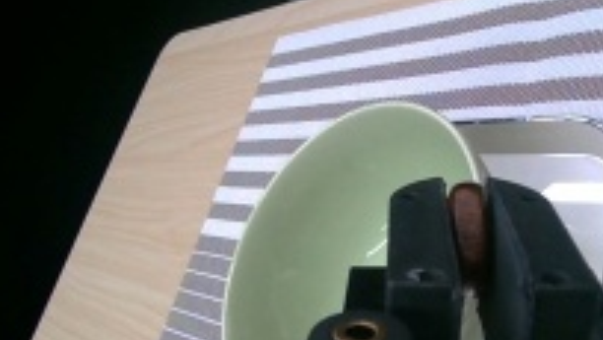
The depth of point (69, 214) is 46 in.
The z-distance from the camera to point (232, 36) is 21 in.
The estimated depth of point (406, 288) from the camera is 3 in.
